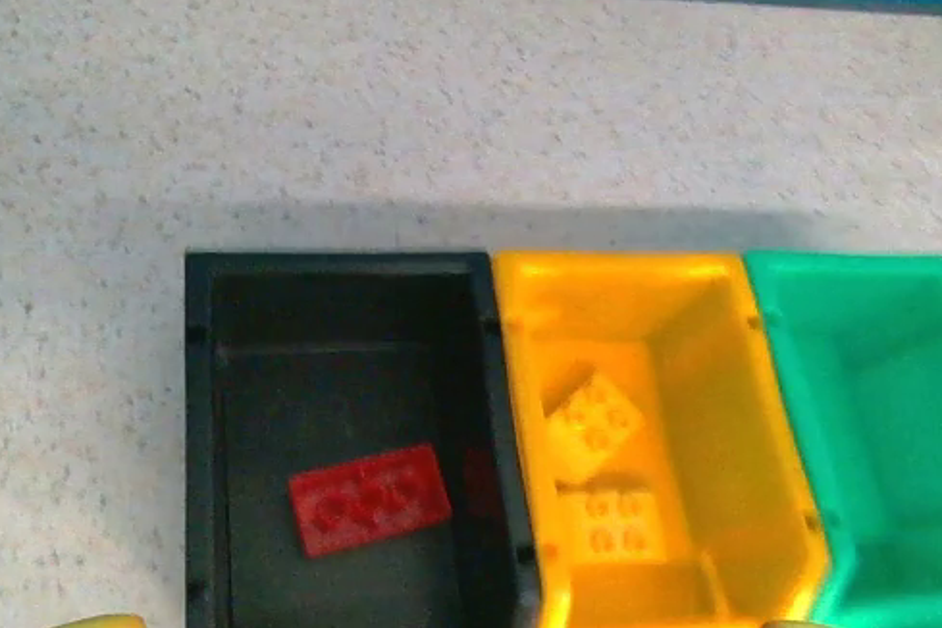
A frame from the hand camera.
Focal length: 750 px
### Were the photo reflected across its horizontal midline, where would the small black open-top plastic bin at column 326, row 357 end up, left or right?
[A] right
[B] left
B

### Holding which one near the lens would let the robot see less of the scene, the red lego at column 359, row 501 or the small black open-top plastic bin at column 326, row 357?
[A] the red lego
[B] the small black open-top plastic bin
B

### Held up at the same distance, which would hide a larger area of the wall behind it, the red lego at column 359, row 501 or the yellow container at column 677, row 524?
[A] the red lego
[B] the yellow container
B

